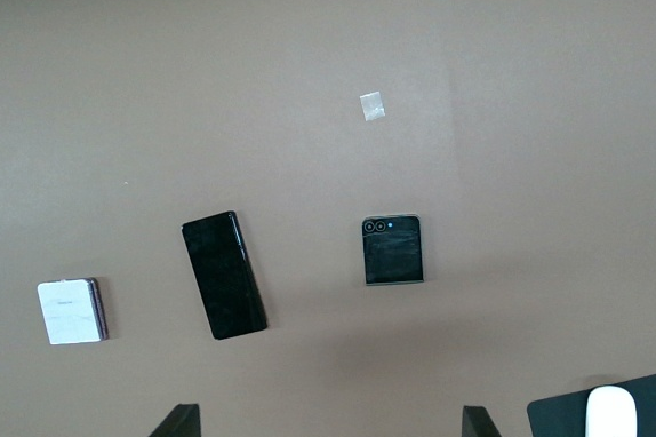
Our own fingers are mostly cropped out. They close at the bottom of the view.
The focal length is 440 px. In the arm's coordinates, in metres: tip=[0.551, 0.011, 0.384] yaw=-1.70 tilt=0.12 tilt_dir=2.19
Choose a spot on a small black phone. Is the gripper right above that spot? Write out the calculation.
Small black phone: pixel (392, 249)
Going straight down, the gripper lands at: (379, 245)
Error right in the picture ~ 0.016 m
Error up in the picture ~ -0.005 m
Picture right, in the arm's axes = (cos(yaw), sin(yaw)) = (cos(-1.70), sin(-1.70)) = (-0.129, -0.992)
Picture up, in the arm's axes = (-sin(yaw), cos(yaw)) = (0.992, -0.129)
Move = error right * picture right + error up * picture up = 0.016 * (-0.129, -0.992) + (-0.005) * (0.992, -0.129) = (-0.007, -0.015) m
Goal = tip + move = (0.551, 0.011) + (-0.007, -0.015) = (0.544, -0.004) m
Distance to move = sqrt((-0.007)**2 + (-0.015)**2) = 0.017 m
Lined up (within 0.02 m)? 0.017 < 0.02, so yes
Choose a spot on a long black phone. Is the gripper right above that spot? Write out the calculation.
Long black phone: pixel (223, 275)
Going straight down, the gripper lands at: (379, 245)
Error right in the picture ~ -0.200 m
Error up in the picture ~ -0.037 m
Picture right, in the arm's axes = (cos(yaw), sin(yaw)) = (cos(-1.70), sin(-1.70)) = (-0.129, -0.992)
Picture up, in the arm's axes = (-sin(yaw), cos(yaw)) = (0.992, -0.129)
Move = error right * picture right + error up * picture up = -0.200 * (-0.129, -0.992) + (-0.037) * (0.992, -0.129) = (-0.011, 0.203) m
Goal = tip + move = (0.551, 0.011) + (-0.011, 0.203) = (0.540, 0.214) m
Distance to move = sqrt((-0.011)**2 + 0.203**2) = 0.203 m
Lined up (within 0.02 m)? 0.203 >= 0.02, so no
